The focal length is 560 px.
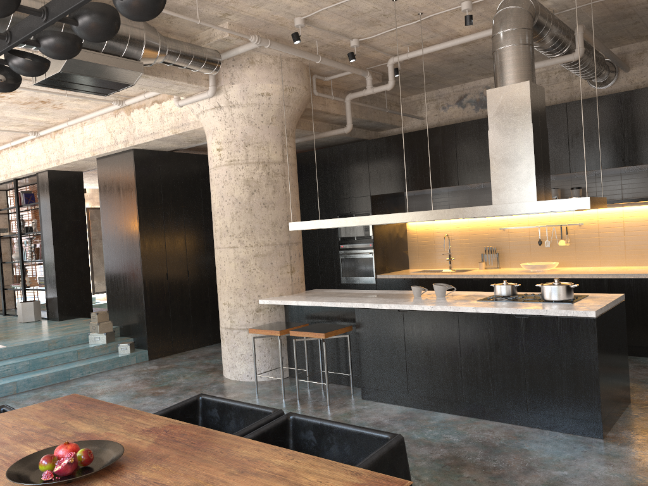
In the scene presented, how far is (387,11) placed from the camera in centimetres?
556

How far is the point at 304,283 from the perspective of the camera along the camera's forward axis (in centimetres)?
688

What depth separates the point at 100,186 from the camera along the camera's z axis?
852cm

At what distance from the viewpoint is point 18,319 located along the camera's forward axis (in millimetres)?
10210

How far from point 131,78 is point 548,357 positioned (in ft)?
13.5

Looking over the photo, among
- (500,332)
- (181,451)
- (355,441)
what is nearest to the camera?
(181,451)

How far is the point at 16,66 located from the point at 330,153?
6.66 meters

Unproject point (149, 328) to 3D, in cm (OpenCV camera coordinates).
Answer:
(-249, 122, 801)

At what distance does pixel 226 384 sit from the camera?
640cm

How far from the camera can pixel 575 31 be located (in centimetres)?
547

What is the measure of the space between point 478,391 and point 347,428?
2406mm

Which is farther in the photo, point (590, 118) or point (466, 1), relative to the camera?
point (590, 118)

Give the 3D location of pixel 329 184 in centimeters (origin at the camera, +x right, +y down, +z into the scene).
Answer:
(9, -95, 908)

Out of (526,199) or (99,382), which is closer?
(526,199)

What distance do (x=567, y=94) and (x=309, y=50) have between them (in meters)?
3.70

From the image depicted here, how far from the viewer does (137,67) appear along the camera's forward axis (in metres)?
4.76

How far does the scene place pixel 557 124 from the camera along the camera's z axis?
6.81 m

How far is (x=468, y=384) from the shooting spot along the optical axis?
4.76 m

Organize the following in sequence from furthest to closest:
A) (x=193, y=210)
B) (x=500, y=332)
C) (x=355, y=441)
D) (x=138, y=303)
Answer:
(x=193, y=210) > (x=138, y=303) > (x=500, y=332) > (x=355, y=441)

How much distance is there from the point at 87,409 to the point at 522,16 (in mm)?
4399

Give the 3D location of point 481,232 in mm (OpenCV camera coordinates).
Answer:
(2399, -159, 8560)

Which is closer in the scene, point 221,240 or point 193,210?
point 221,240

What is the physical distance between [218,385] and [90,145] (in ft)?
14.2
